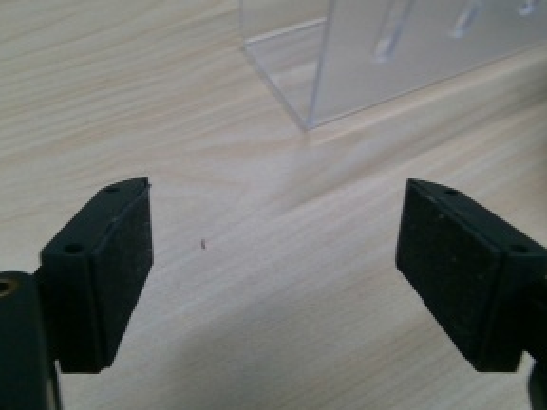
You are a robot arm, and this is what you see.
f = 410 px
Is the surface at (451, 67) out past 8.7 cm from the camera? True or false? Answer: true
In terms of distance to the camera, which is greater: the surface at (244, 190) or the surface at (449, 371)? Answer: the surface at (244, 190)
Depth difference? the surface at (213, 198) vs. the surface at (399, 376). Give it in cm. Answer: 3.2 cm
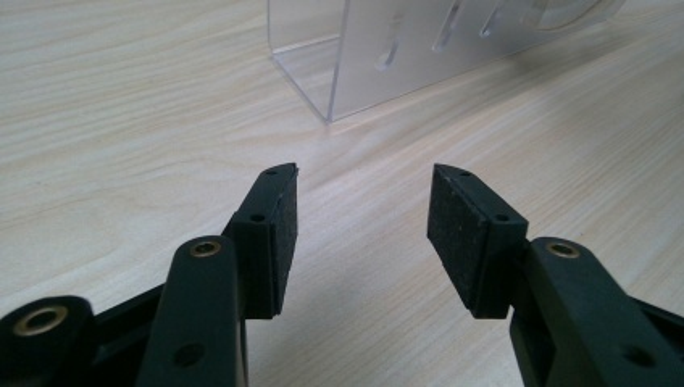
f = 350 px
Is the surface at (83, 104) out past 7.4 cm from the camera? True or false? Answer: true
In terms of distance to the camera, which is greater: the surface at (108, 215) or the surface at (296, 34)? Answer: the surface at (296, 34)
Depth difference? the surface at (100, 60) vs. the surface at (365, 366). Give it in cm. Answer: 6.8 cm
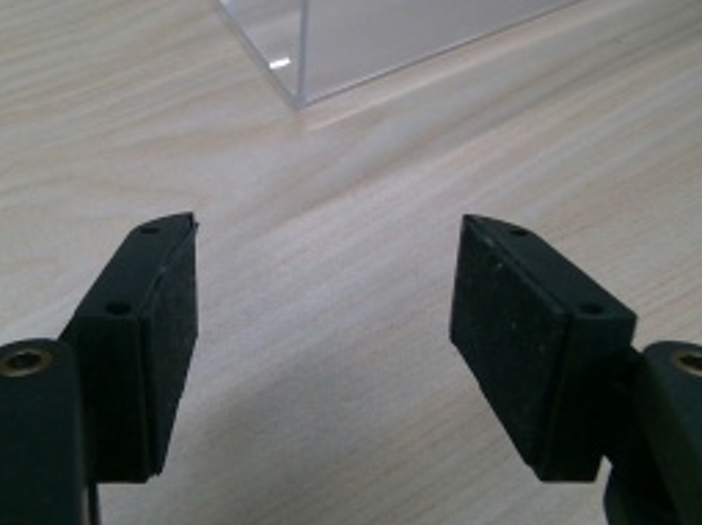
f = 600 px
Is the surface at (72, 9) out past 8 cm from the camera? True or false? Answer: true
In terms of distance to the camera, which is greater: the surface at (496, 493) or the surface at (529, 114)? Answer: the surface at (529, 114)
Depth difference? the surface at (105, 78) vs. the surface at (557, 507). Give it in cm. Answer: 4.7 cm
